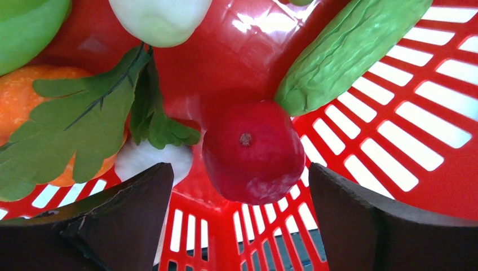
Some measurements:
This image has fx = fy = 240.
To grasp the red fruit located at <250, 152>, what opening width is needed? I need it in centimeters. 6.4 cm
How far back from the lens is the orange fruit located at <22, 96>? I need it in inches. 5.1 in
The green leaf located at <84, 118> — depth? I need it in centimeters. 13.0 cm
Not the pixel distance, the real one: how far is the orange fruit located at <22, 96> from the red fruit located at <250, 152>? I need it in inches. 5.1 in
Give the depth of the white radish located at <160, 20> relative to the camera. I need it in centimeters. 11.9 cm
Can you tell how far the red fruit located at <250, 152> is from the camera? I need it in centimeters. 14.6 cm
